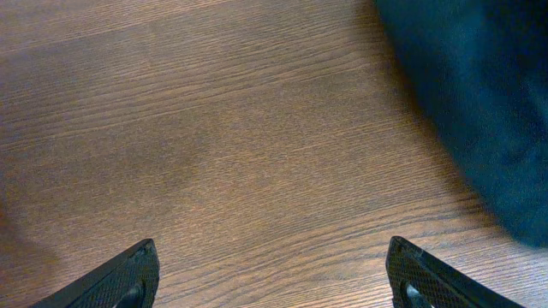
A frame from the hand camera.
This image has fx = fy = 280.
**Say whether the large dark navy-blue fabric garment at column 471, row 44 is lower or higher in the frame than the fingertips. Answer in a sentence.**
The large dark navy-blue fabric garment at column 471, row 44 is higher in the frame.

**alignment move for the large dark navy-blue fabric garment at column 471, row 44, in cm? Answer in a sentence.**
Pointing the fingers straight at the large dark navy-blue fabric garment calls for a shift of 17.5 centimetres to the right and 5.3 centimetres up.

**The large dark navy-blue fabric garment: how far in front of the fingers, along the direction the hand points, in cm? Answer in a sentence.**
Along the gripper's pointing direction, the large dark navy-blue fabric garment lies ahead of the fingertips by 19.3 centimetres.

